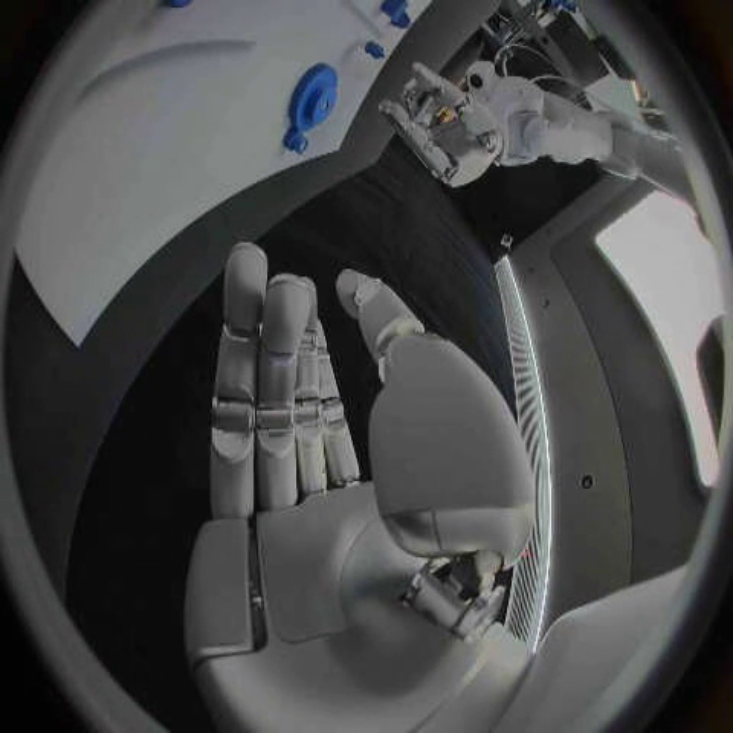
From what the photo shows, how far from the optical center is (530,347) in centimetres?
162.0

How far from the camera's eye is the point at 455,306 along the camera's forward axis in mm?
1288

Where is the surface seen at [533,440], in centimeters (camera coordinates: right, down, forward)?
(138.4, 48.2, 126.3)

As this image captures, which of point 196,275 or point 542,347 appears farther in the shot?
point 542,347

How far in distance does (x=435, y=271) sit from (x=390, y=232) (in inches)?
15.18

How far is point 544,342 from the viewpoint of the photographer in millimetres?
1484

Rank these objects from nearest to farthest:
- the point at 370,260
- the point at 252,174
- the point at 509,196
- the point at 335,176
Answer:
the point at 252,174, the point at 335,176, the point at 370,260, the point at 509,196

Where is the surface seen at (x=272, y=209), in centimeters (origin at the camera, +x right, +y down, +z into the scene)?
(-12.7, -18.1, 25.1)

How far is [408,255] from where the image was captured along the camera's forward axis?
3.826 ft

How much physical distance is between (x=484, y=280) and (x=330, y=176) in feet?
7.139

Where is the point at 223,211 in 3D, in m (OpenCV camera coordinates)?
(-0.137, -0.124, 0.158)

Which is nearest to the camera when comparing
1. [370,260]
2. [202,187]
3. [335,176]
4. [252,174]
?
[202,187]

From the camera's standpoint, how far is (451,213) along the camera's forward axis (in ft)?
6.378

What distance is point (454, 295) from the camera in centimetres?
132.9

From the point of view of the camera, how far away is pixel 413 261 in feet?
3.836

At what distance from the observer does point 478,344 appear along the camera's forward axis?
4.387 feet

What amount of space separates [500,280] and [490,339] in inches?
54.32

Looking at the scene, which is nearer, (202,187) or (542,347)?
(202,187)

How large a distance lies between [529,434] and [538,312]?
105.2 centimetres

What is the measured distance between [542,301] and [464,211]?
4.340ft

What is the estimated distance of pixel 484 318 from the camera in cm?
156.7

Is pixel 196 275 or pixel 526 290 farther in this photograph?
pixel 526 290

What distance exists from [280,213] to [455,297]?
4.376 ft
